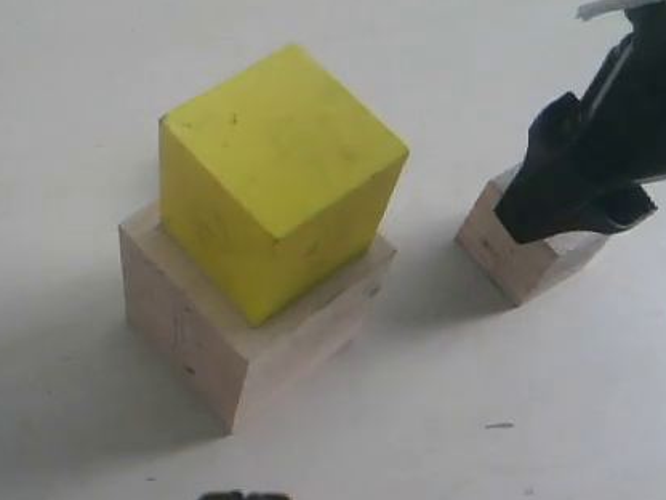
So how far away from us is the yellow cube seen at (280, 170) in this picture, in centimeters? around 24.8 cm
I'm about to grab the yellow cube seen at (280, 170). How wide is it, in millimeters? around 81 mm
